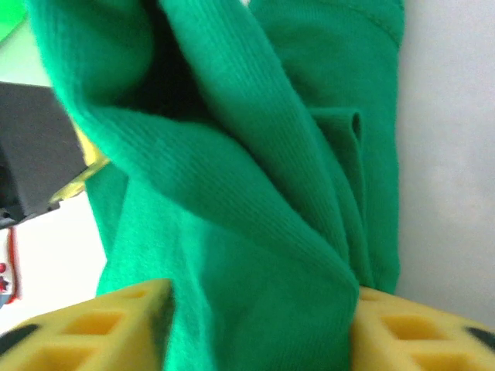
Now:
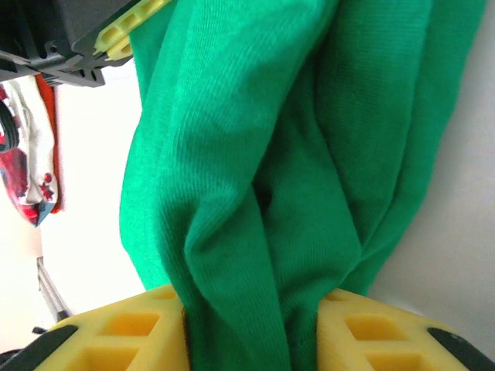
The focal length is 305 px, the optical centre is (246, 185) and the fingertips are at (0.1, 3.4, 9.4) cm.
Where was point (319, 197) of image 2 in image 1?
out of view
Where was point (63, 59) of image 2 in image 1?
[15, 222]
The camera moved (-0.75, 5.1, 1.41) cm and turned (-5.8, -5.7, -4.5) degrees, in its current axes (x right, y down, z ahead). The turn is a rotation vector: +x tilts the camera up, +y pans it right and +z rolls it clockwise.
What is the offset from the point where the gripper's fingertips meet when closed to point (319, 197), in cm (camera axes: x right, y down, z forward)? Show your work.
Same point in image 1: out of view, so can't triangulate
Depth ≈ 7.6 cm
Right of the camera = (x - centre x) * depth / focal length = (319 - 246) * 7.6 / 305 = 1.8 cm
Down from the camera = (y - centre y) * depth / focal length = (197 - 185) * 7.6 / 305 = 0.3 cm
From the fingertips = (right, down, depth) - fingertips = (1.8, 0.3, 7.6) - (0.1, 3.4, 9.4) = (1.7, -3.1, -1.8) cm
Between the fingers? no
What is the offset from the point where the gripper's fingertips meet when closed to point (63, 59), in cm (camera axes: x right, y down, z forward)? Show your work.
Same point in image 1: (15, 222)
Lens distortion: small
With the camera's turn undone = (15, 222) rotated by (5.8, 5.7, 4.5) degrees = (59, 174)
Shift in y = 174 - 59 = 115 px
Pixels from centre = 174 - 185 = -11 px
Depth = (focal length * move down - pixels from centre * move ahead) / shift = (305 * 5.1 - (-11) * 1.41) / 115 = (1555.5 - (-15.51)) / 115 = 1571.01 / 115 = 13.7 cm
Right of the camera = (x - centre x) * depth / focal length = (63 - 246) * 13.7 / 305 = -8.2 cm
Down from the camera = (y - centre y) * depth / focal length = (59 - 185) * 13.7 / 305 = -5.7 cm
From the fingertips = (right, down, depth) - fingertips = (-8.2, -5.7, 13.7) - (0.1, 3.4, 9.4) = (-8.3, -9.1, 4.3) cm
Between the fingers? no
